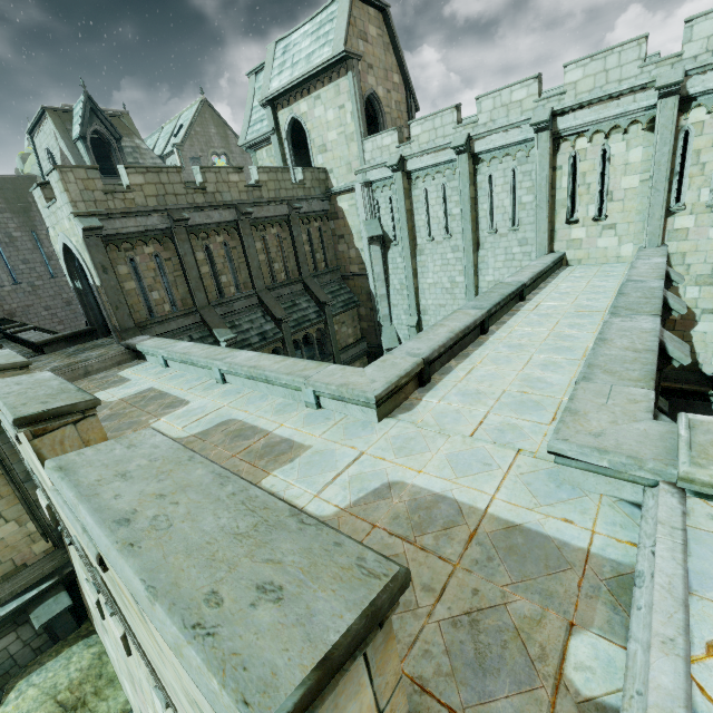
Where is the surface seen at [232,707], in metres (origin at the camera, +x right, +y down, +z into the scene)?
(-0.32, 0.92, 0.93)

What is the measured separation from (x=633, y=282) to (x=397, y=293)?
507 inches

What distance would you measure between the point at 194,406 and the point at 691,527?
781cm

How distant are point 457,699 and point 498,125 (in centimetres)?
1767

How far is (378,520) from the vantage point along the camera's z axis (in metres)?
3.91

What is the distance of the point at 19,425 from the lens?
10.9ft

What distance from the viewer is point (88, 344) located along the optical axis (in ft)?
49.0

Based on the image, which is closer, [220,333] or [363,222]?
[220,333]

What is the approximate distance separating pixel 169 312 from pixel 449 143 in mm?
14369

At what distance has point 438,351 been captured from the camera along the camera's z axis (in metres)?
6.96

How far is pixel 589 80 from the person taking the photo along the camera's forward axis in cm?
1252

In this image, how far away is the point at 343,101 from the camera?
1858 centimetres

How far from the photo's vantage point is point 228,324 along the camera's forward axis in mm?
16812

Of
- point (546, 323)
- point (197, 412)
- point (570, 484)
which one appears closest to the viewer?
point (570, 484)

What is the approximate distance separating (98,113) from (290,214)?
20.2 meters

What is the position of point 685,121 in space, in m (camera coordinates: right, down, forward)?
(10.75, -7.66, 11.64)

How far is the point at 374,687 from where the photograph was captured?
1.38 meters

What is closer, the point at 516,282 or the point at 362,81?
the point at 516,282

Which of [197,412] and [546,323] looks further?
[546,323]

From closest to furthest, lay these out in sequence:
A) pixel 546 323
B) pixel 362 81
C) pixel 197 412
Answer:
pixel 197 412 → pixel 546 323 → pixel 362 81

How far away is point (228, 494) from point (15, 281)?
130 ft

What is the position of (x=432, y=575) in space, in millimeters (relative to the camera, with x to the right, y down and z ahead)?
(687, 1971, 3209)

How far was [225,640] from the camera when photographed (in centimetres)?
110
